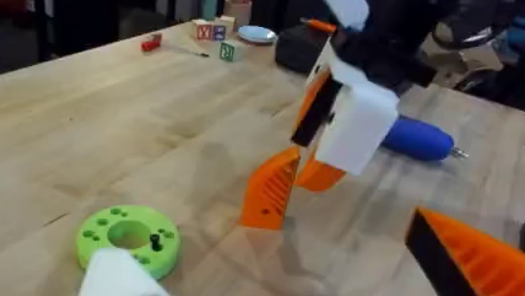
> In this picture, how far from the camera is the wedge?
41.9cm
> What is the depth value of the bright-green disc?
40.4cm
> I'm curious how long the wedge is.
8.0cm
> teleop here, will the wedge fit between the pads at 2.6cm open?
No
